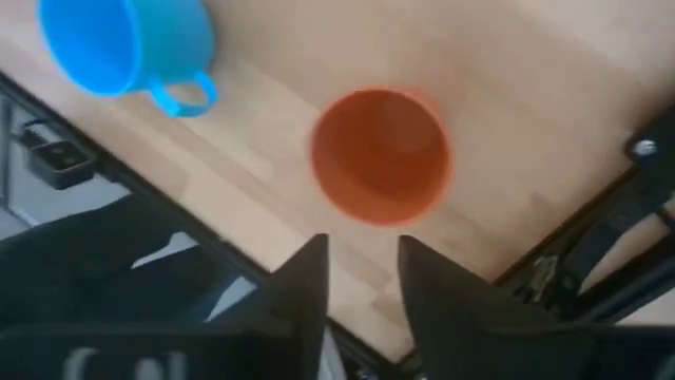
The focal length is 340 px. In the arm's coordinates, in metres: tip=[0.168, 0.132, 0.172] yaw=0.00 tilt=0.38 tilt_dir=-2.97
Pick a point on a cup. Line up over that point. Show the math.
Cup: pixel (381, 146)
Where the gripper would land: (434, 129)
Offset right in the picture: about -0.039 m
Offset up in the picture: about -0.016 m
Picture right, in the arm's axes = (cos(yaw), sin(yaw)) = (cos(0.00), sin(0.00)) = (1.000, 0.000)
Picture up, in the arm's axes = (-sin(yaw), cos(yaw)) = (0.000, 1.000)
Move = offset right * picture right + offset up * picture up = -0.039 * (1.000, 0.000) + (-0.016) * (0.000, 1.000) = (-0.039, -0.016) m
New position = tip + move = (0.168, 0.132) + (-0.039, -0.016) = (0.129, 0.116) m
Distance to move = sqrt((-0.039)^2 + (-0.016)^2) = 0.042 m
Lined up to begin with (within 0.02 m)? 0.042 >= 0.02, so no
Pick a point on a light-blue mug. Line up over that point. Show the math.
Light-blue mug: pixel (120, 62)
Where the gripper would land: (434, 129)
Offset right in the picture: about -0.222 m
Offset up in the picture: about 0.045 m
Picture right, in the arm's axes = (cos(yaw), sin(yaw)) = (cos(0.00), sin(0.00)) = (1.000, 0.000)
Picture up, in the arm's axes = (-sin(yaw), cos(yaw)) = (0.000, 1.000)
Move = offset right * picture right + offset up * picture up = -0.222 * (1.000, 0.000) + 0.045 * (0.000, 1.000) = (-0.222, 0.045) m
New position = tip + move = (0.168, 0.132) + (-0.222, 0.045) = (-0.054, 0.177) m
Distance to move = sqrt((-0.222)^2 + 0.045^2) = 0.227 m
Lined up to begin with (within 0.02 m)? 0.227 >= 0.02, so no
